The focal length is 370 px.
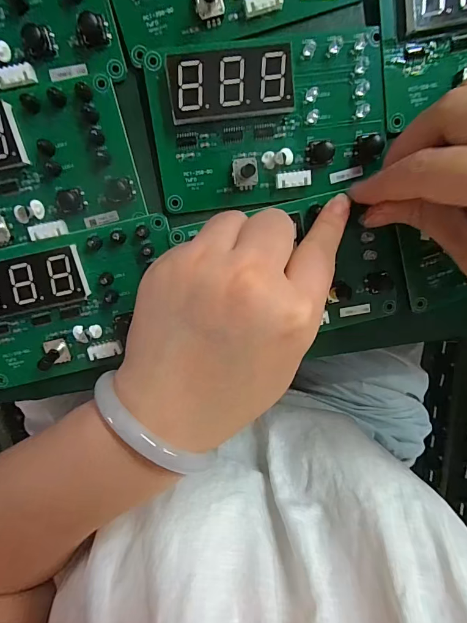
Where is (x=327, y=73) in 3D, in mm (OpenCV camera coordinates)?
(48, -121, 189)

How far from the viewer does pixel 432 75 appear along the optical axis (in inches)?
7.56

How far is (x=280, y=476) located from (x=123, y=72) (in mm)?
258

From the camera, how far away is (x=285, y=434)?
0.920ft

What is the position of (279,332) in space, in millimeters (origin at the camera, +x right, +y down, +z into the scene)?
(17, 8, 141)

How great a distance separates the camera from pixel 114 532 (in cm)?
21.4

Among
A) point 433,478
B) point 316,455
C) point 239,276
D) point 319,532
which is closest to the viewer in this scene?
point 239,276

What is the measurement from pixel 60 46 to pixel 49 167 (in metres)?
0.057

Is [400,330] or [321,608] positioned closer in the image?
[321,608]

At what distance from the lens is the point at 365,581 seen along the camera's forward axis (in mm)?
198

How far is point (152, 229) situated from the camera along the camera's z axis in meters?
0.201

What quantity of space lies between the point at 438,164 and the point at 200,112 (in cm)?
11.1

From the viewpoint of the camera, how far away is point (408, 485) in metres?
0.232

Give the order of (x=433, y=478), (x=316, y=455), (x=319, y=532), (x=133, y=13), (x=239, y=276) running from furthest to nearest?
(x=433, y=478)
(x=316, y=455)
(x=319, y=532)
(x=133, y=13)
(x=239, y=276)

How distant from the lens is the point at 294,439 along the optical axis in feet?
0.905

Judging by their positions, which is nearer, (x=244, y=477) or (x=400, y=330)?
(x=400, y=330)

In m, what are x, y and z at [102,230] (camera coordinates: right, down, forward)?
(-0.070, -0.044, 0.201)

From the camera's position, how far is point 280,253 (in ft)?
0.495

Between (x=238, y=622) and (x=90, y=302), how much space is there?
179 mm

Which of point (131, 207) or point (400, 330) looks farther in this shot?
point (400, 330)

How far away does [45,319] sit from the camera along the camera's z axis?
209 mm

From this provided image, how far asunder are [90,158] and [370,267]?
0.163m
